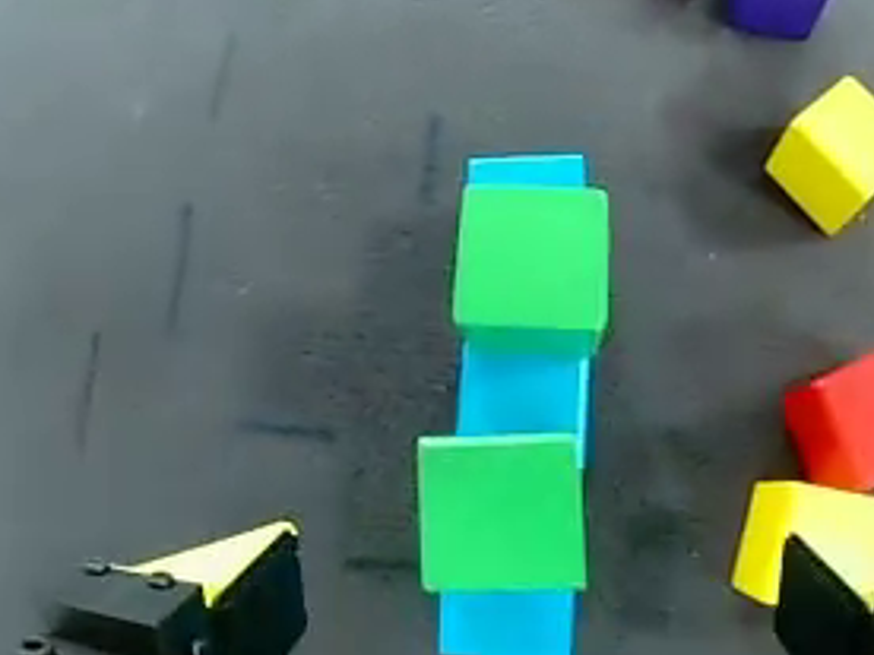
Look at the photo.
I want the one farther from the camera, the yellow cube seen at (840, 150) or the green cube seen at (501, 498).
Of the two, the yellow cube seen at (840, 150) and the green cube seen at (501, 498), the farther is the yellow cube.

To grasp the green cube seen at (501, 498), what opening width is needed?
The estimated width of the green cube seen at (501, 498) is 3.0 cm.

